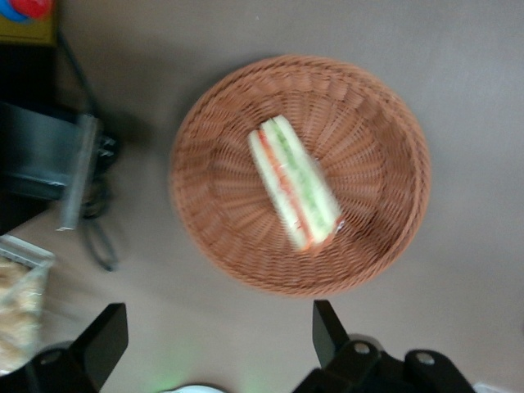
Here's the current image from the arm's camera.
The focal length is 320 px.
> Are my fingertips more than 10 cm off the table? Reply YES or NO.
YES.
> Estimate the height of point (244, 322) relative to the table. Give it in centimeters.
Around 0.0 cm.
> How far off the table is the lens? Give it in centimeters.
Around 38.4 cm.
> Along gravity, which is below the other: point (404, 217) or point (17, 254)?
Point (17, 254).
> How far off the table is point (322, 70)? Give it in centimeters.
Around 3.9 cm.
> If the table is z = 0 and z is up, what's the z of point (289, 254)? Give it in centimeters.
Around 1.6 cm.
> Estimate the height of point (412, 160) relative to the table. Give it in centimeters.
Around 4.3 cm.
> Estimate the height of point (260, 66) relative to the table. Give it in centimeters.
Around 4.2 cm.
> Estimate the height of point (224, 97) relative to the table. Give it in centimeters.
Around 4.1 cm.
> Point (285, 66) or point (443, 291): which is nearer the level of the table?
Point (443, 291).
